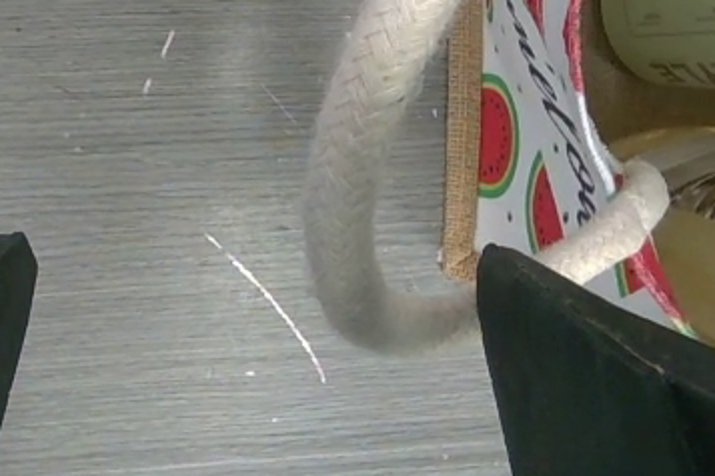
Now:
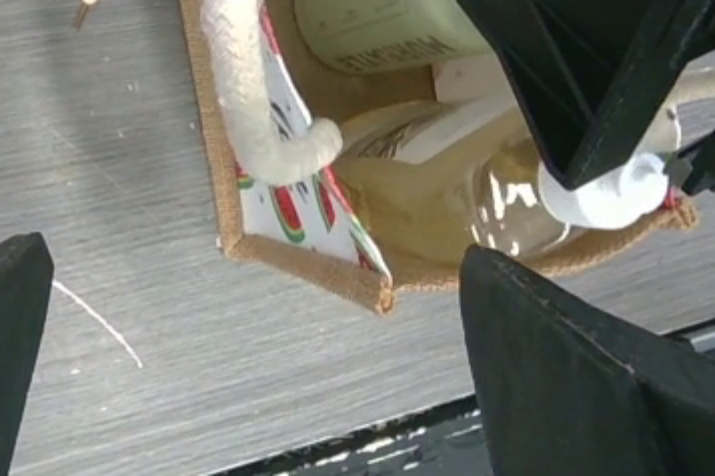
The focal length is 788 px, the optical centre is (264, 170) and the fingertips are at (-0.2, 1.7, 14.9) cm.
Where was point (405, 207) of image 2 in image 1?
out of view
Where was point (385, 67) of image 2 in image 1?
out of view
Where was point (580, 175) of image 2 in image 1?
out of view
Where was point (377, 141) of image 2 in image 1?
[690, 185]
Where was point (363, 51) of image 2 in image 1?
[714, 62]
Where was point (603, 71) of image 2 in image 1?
out of view
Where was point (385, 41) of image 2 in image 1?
out of view
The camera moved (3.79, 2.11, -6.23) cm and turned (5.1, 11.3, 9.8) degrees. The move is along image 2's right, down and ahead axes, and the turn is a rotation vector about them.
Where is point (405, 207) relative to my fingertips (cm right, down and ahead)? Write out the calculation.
Same point in image 1: out of view, so can't triangulate
Estimated depth: about 27.7 cm
Right of the camera = (x - centre x) * depth / focal length = (405 - 264) * 27.7 / 788 = 5.0 cm
Down from the camera = (y - centre y) * depth / focal length = (207 - 170) * 27.7 / 788 = 1.3 cm
Offset = (right, down, depth) - fingertips = (5.0, 1.3, 27.7) - (-0.2, 1.7, 14.9) = (5.2, -0.4, 12.8) cm
Between the fingers? no
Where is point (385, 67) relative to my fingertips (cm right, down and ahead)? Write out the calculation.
Same point in image 1: out of view, so can't triangulate
Estimated depth: about 35.4 cm
Right of the camera = (x - centre x) * depth / focal length = (385 - 264) * 35.4 / 788 = 5.4 cm
Down from the camera = (y - centre y) * depth / focal length = (67 - 170) * 35.4 / 788 = -4.6 cm
Offset = (right, down, depth) - fingertips = (5.4, -4.6, 35.4) - (-0.2, 1.7, 14.9) = (5.6, -6.3, 20.5) cm
Between the fingers? no
